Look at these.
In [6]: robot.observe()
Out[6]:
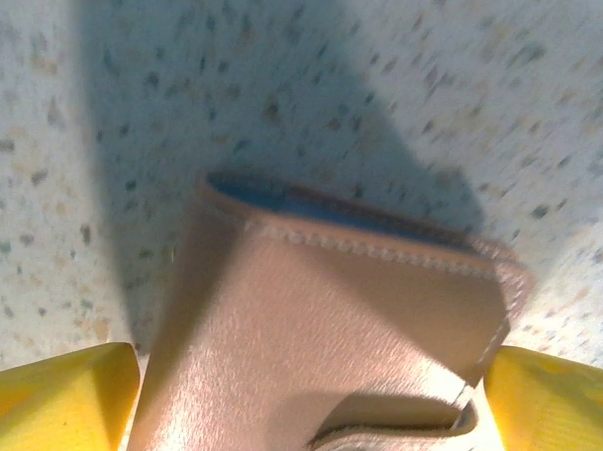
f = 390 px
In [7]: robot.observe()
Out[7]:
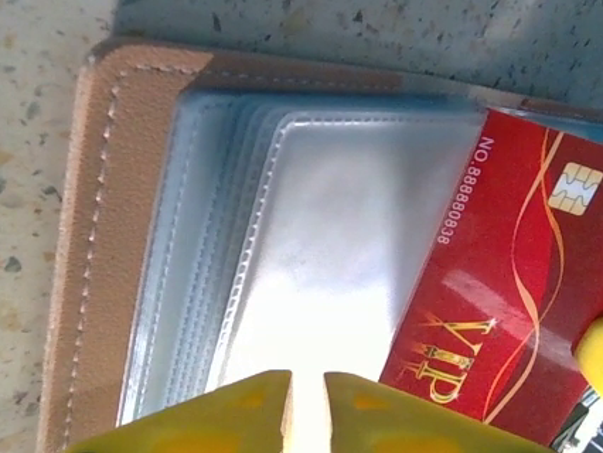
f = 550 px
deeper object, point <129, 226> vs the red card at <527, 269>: red card at <527, 269>
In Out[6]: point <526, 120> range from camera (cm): 8.2
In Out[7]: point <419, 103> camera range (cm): 10.0
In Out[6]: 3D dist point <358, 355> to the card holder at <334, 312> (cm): 1.2
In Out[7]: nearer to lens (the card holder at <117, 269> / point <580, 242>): card holder at <117, 269>
